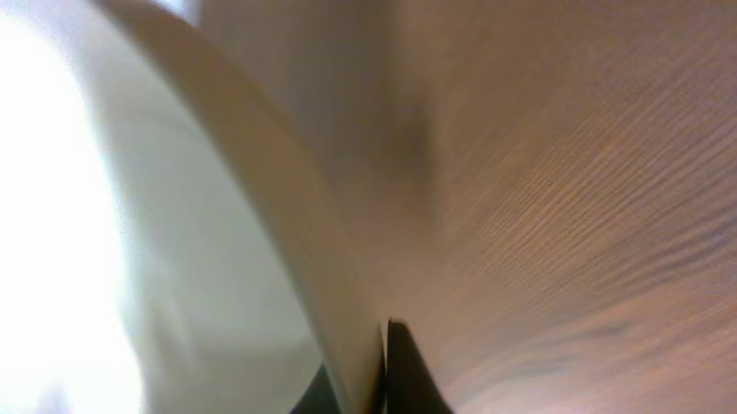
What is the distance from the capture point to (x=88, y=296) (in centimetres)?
15.3

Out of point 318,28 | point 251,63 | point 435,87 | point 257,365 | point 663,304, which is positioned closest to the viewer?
point 257,365

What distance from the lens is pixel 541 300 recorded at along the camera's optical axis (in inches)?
7.57

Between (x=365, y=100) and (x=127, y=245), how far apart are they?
0.15 metres

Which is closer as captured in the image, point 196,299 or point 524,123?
point 196,299

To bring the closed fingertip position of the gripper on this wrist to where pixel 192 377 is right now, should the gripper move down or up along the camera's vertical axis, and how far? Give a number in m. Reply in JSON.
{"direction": "down", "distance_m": 0.033}

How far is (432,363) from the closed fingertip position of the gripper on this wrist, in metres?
0.18

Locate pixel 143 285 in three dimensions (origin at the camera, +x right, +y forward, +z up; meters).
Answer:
(-0.089, 0.149, -0.032)

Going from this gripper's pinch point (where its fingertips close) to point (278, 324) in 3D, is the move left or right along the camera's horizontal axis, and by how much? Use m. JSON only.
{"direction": "left", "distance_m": 0.031}

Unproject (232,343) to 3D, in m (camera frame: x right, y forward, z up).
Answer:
(-0.051, 0.142, -0.053)

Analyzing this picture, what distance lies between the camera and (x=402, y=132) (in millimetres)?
217

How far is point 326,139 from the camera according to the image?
0.26 m

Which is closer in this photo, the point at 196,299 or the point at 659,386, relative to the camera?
the point at 196,299

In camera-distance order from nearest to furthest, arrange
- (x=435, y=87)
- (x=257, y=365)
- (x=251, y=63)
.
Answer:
(x=257, y=365) → (x=435, y=87) → (x=251, y=63)

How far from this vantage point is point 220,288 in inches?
5.51

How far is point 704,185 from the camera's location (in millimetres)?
140

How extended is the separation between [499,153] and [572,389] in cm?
13.1

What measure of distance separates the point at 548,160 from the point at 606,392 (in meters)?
0.12

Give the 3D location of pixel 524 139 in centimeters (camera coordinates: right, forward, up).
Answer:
(7.5, 17.5, 3.1)

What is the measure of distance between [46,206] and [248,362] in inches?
3.94

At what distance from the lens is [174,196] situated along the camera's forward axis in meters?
0.14

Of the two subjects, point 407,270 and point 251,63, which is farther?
point 251,63

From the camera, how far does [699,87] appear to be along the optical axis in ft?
0.44

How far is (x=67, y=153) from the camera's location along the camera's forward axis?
0.14m

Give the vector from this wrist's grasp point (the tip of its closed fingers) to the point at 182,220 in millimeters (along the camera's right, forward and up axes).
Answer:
(-67, 42, 29)

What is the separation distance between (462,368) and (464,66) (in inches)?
7.19

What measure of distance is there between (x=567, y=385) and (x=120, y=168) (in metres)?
0.23
